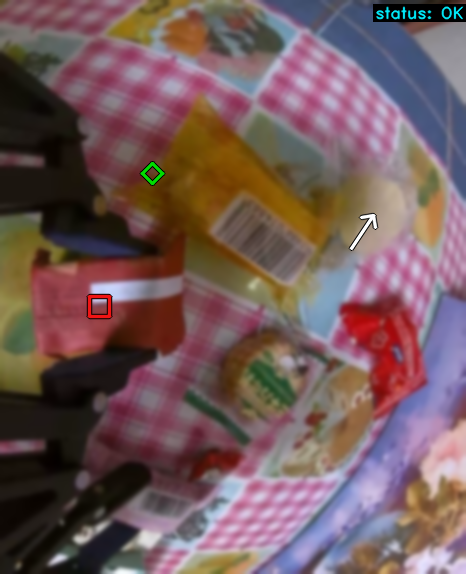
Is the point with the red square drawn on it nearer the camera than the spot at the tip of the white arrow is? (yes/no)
Yes.

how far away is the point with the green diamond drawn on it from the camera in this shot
Close to 12.9 centimeters.

